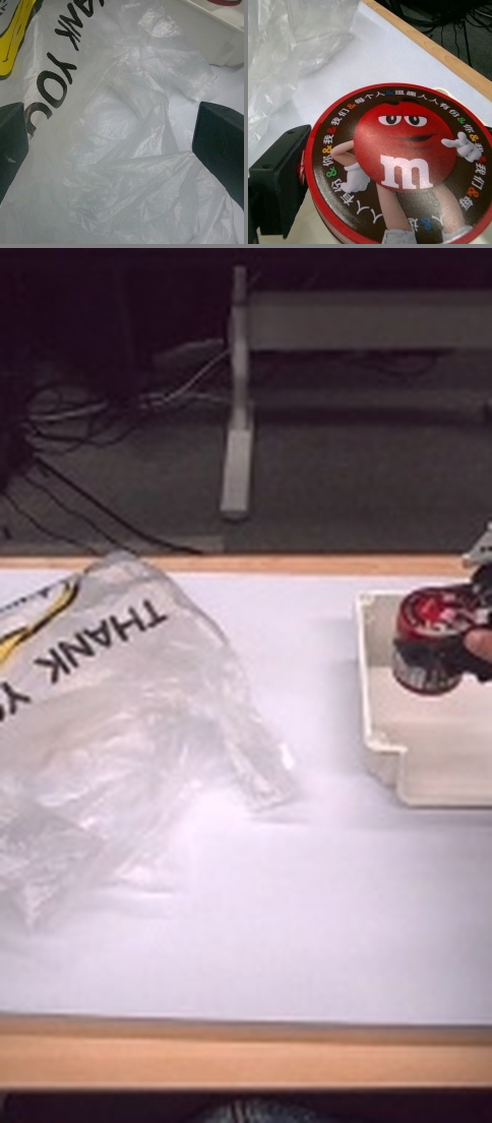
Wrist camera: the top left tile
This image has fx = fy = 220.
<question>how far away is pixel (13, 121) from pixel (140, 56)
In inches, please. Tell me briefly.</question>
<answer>As the crow flies, pixel (140, 56) to pixel (13, 121) is 10.2 in.</answer>
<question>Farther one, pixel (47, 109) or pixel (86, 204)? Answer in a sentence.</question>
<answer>Of the two, pixel (47, 109) and pixel (86, 204), the farther is pixel (86, 204).</answer>
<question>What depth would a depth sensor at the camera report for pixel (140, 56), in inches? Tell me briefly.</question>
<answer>The scene depth at pixel (140, 56) is 12.4 in.</answer>
